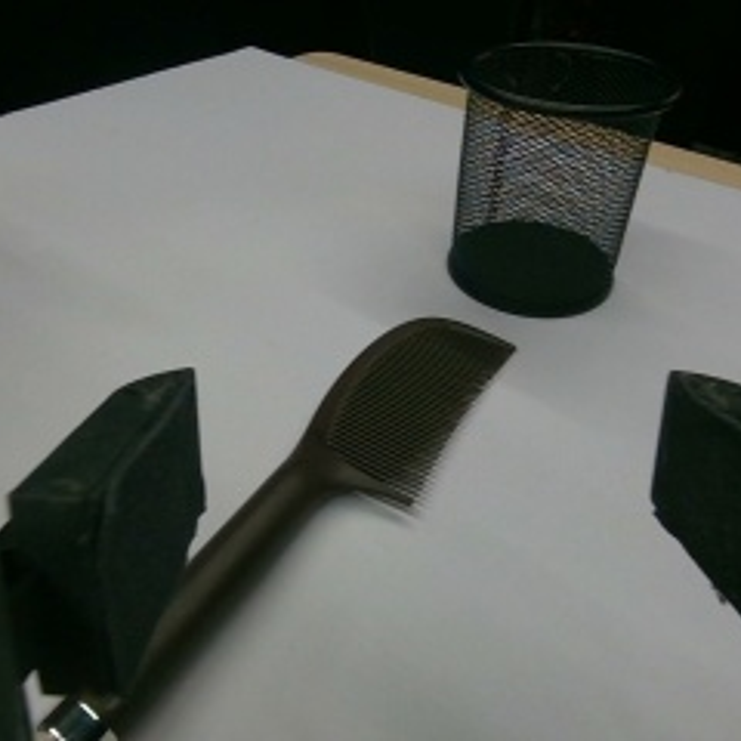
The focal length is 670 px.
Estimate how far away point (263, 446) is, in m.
0.25
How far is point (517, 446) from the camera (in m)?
0.25
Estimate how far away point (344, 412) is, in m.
0.25
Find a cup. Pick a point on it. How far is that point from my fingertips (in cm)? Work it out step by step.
Where the fingertips would meet: pixel (422, 408), depth ≈ 11.2 cm
Cup: pixel (560, 205), depth ≈ 27.8 cm
Ahead = object depth − fingertip depth = 27.8 − 11.2 = 16.6 cm
Right of the fingertips ≈ 7.0 cm
Down from the fingertips ≈ -7.4 cm
Straight-line distance = √(ahead² + right² + down²) = √(16.6² + 7.0² + (-7.4)²) = 19.5 cm
